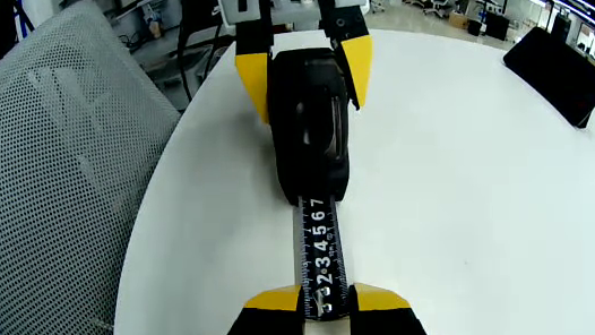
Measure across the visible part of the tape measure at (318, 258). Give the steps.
Physical span ≈ 2.2 cm
Edge pixels: (301, 259), (342, 257)
Span in pixels = √((342 - 301)² + (259 - 257)²) = 41 px
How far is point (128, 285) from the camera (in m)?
0.116
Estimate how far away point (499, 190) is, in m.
0.162
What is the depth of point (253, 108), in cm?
24.2
